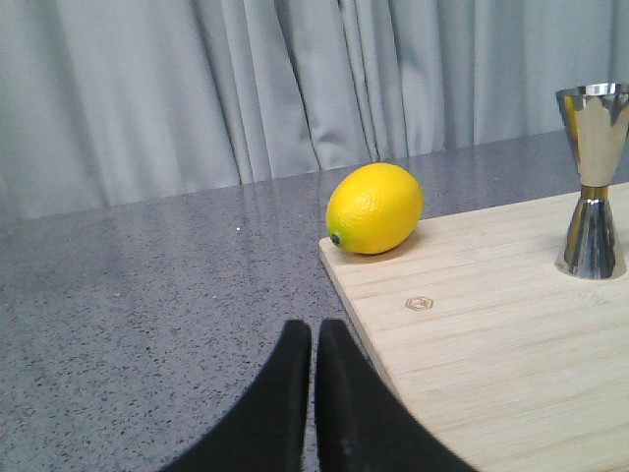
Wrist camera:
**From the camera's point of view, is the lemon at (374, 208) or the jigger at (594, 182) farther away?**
The more distant is the lemon.

